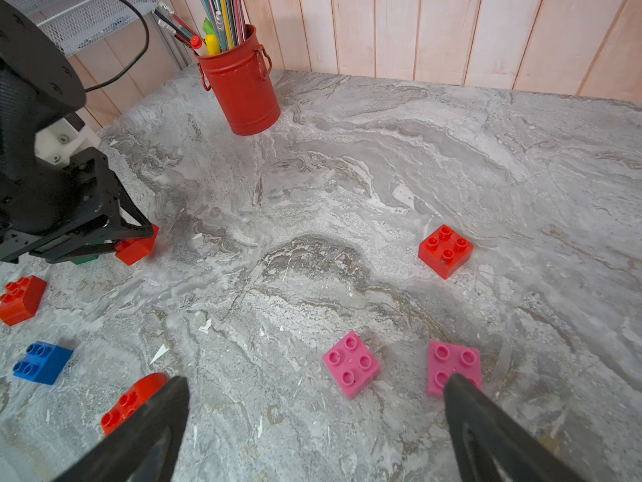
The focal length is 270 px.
what depth is the spot at pixel (430, 91) at
Use inches. Digits only.
15.9
Does the spot at pixel (262, 23) lie farther from the camera than the spot at pixel (283, 389)? (yes/no)
Yes
How far does the camera sit from the spot at pixel (250, 355) (inches)? Digits only.
9.7
Seen from the camera, which is farther off, the spot at pixel (564, 421) or the spot at pixel (93, 173)?
spot at pixel (93, 173)
What is the depth value of the spot at pixel (489, 139) (inches)? Digits only.
12.8
